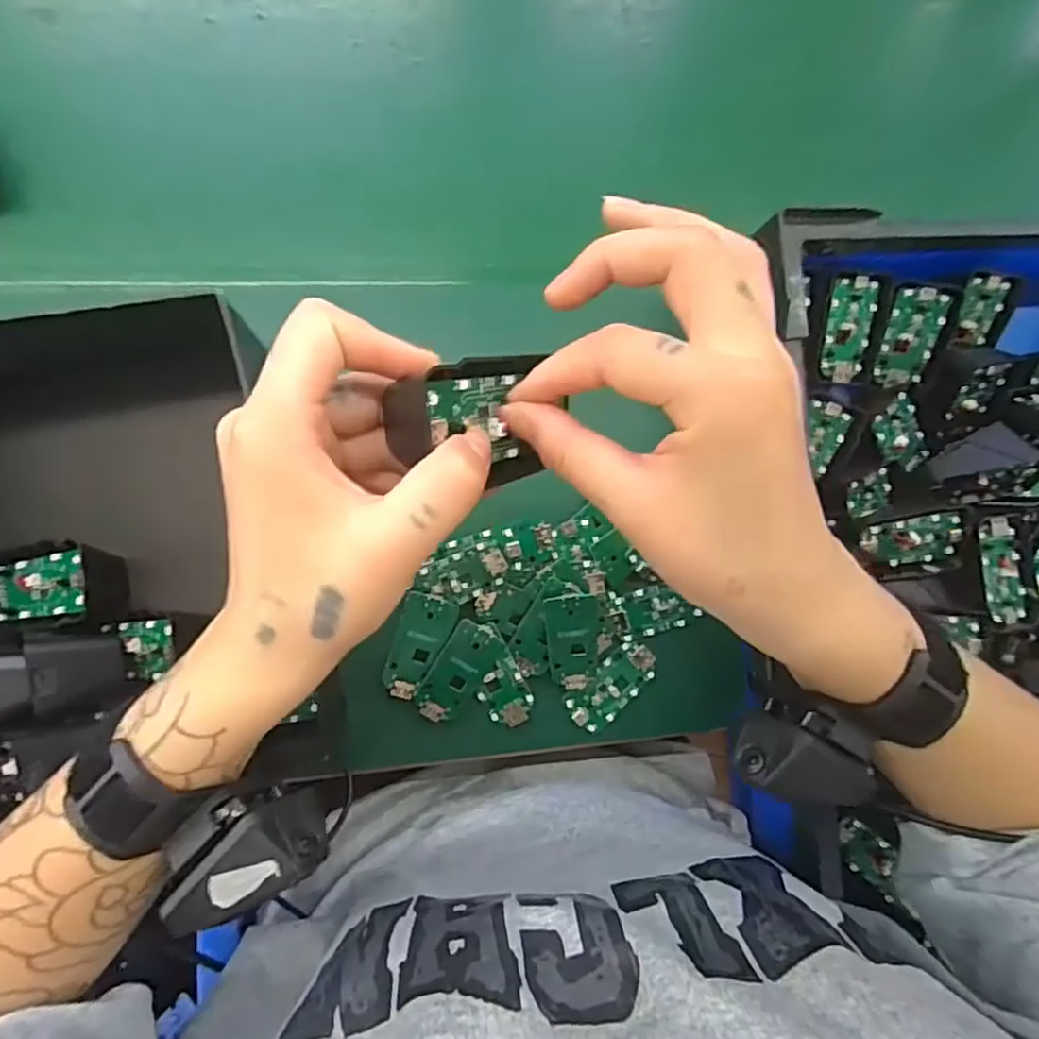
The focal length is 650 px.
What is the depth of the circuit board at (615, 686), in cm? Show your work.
Edge pixels: (572, 721), (651, 651)
Real span: about 6.7 cm
Apparent span = sqrt((651 - 572)^2 + (721 - 651)^2) = 106 px
Depth = focal length * real span / apparent span = 650 * 6.7 / 106 = 41.1 cm
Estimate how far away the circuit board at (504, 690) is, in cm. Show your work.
Edge pixels: (494, 662), (528, 720)
Real span: about 4.2 cm
Apparent span = sqrt((528 - 494)^2 + (720 - 662)^2) = 67 px
Depth = focal length * real span / apparent span = 650 * 4.2 / 67 = 40.7 cm
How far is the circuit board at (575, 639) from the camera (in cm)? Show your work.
Edge pixels: (569, 595), (578, 677)
Real span: about 5.1 cm
Apparent span = sqrt((578 - 569)^2 + (677 - 595)^2) = 82 px
Depth = focal length * real span / apparent span = 650 * 5.1 / 82 = 40.4 cm
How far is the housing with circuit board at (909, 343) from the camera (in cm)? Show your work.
Edge pixels: (929, 285), (896, 389)
Real span: about 7.0 cm
Apparent span = sqrt((929 - 896)^2 + (389 - 285)^2) = 109 px
Depth = focal length * real span / apparent span = 650 * 7.0 / 109 = 41.7 cm
